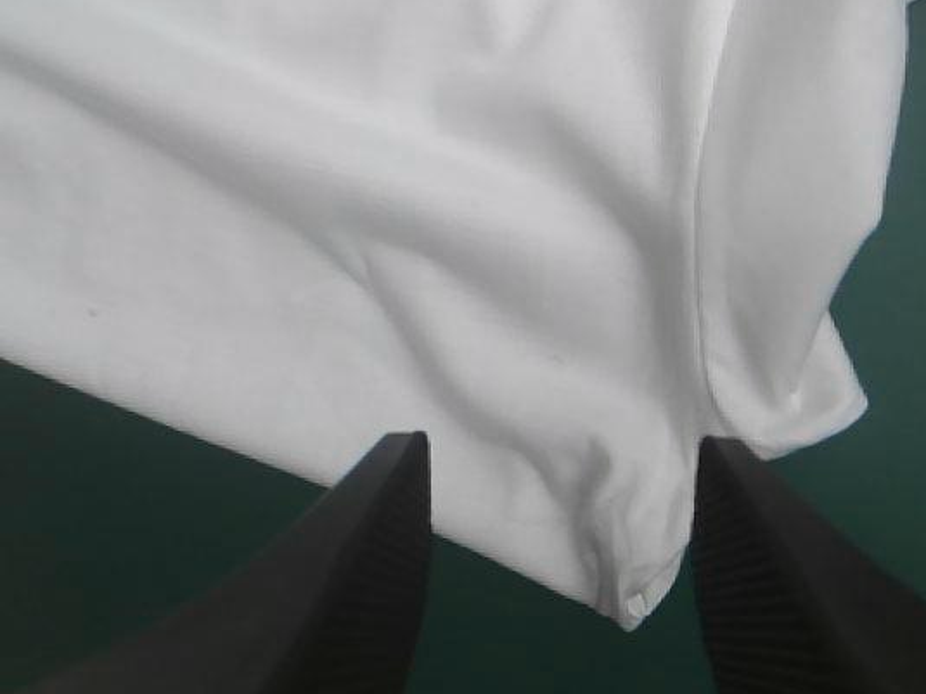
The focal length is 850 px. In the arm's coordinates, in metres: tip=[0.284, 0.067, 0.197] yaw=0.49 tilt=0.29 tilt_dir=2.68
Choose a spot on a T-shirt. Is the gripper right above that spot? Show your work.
T-shirt: pixel (509, 177)
Where the gripper would land: (626, 335)
Error right in the image: about -0.035 m
Error up in the image: about 0.043 m
Image right, in the arm's axes = (cos(yaw), sin(yaw)) = (cos(0.49), sin(0.49)) = (0.882, 0.471)
Image up, in the arm's axes = (-sin(yaw), cos(yaw)) = (-0.471, 0.882)
Move = error right * image right + error up * image up = -0.035 * (0.882, 0.471) + 0.043 * (-0.471, 0.882) = (-0.051, 0.021) m
Target = tip + move = (0.284, 0.067) + (-0.051, 0.021) = (0.233, 0.088) m
Distance to move = sqrt((-0.051)^2 + 0.021^2) = 0.055 m
Lined up (within 0.02 m)? 0.055 >= 0.02, so no
